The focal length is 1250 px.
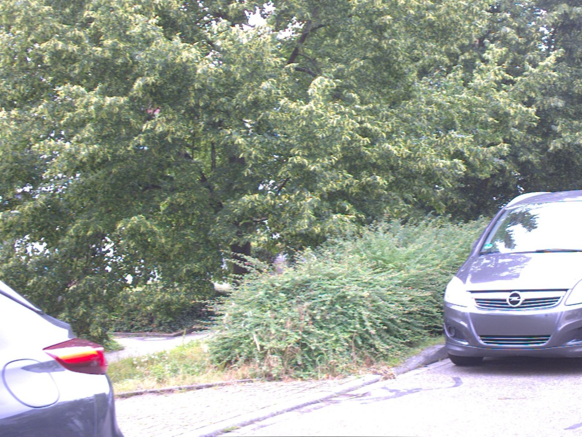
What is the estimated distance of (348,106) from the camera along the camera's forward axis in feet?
51.3

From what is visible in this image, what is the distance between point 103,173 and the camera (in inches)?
576

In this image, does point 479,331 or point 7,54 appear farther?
point 7,54

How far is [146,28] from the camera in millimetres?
14635

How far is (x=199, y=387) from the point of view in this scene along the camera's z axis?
1115 centimetres

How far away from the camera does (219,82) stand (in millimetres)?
14057

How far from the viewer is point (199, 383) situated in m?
11.2

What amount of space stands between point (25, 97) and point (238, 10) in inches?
111

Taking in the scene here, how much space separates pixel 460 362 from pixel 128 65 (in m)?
5.28

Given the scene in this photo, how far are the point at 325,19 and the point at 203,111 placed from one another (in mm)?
3399

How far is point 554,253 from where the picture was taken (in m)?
11.6

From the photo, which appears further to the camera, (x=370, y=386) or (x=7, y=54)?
(x=7, y=54)

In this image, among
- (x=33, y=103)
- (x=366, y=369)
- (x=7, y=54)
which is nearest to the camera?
(x=366, y=369)

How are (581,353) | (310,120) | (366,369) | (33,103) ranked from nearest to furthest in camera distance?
(581,353) < (366,369) < (310,120) < (33,103)

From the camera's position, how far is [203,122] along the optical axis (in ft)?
47.7

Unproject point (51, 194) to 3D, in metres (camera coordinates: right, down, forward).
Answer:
(-2.99, -0.30, 15.64)

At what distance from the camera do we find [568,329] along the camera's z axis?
34.4 ft

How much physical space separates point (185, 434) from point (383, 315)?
3715 millimetres

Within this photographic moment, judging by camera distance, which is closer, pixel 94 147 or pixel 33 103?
pixel 94 147

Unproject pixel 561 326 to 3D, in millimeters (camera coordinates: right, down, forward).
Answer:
(2294, 912, 10538)

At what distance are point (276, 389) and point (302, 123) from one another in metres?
5.44

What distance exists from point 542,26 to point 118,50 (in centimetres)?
1162

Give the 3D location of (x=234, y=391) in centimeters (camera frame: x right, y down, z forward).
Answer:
(-49, 149, 1083)
